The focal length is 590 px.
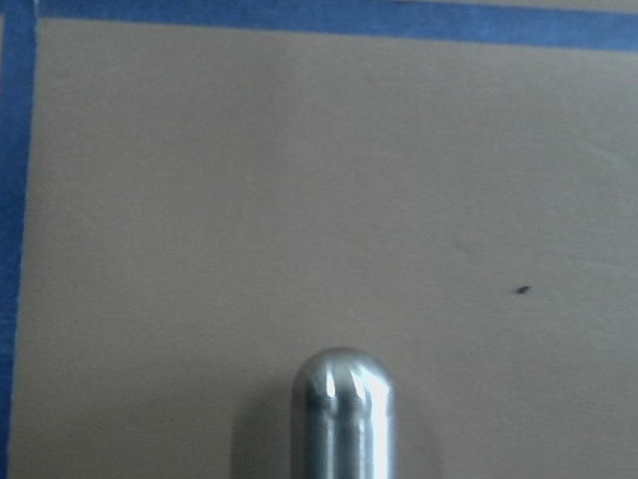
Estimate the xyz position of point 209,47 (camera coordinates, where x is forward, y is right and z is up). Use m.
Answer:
(0.155, -0.028, 0.050)

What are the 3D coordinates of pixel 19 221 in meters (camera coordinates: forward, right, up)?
(0.154, -0.079, 0.005)

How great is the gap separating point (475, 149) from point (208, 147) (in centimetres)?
6.9

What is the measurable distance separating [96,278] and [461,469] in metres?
0.108

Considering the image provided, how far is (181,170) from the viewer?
0.154 metres

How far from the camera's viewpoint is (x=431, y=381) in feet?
0.504

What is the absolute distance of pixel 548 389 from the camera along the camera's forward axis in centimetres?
15.3

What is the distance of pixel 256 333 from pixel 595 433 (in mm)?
91

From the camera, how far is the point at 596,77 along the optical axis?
0.505ft

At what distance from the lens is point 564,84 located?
0.154 metres

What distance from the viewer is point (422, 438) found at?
153 mm

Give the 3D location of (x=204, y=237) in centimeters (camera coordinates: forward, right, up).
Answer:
(15.4, -3.0, 0.0)

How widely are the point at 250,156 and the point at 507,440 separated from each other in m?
0.099

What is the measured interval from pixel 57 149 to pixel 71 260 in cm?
2.9

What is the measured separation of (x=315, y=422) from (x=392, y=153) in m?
0.071

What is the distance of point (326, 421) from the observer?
0.470 ft

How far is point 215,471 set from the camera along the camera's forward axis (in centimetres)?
15.3

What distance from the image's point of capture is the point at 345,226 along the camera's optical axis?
15.4 centimetres
